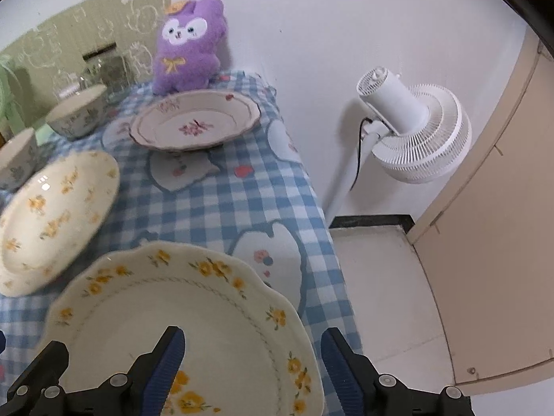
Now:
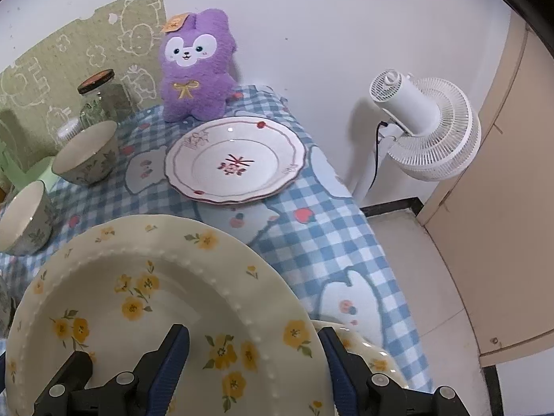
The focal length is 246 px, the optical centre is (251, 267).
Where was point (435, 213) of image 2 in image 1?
[425, 233]
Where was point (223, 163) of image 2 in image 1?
[185, 125]
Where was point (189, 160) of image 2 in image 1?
[156, 121]
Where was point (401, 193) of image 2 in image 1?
[392, 207]
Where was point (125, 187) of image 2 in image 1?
[100, 141]
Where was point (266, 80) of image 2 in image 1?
[257, 69]
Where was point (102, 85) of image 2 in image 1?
[103, 54]
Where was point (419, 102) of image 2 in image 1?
[405, 100]
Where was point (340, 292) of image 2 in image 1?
[259, 242]
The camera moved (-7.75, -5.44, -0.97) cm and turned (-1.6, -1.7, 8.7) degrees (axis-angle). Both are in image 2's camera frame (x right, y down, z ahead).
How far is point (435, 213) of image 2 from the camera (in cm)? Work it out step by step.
Same point in image 1: (425, 233)
Lens distortion: too large to triangulate
Estimated depth ≈ 96.3 cm
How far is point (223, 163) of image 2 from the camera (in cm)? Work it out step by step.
Same point in image 1: (185, 125)
Lens distortion: too large to triangulate
Estimated depth ≈ 30.6 cm
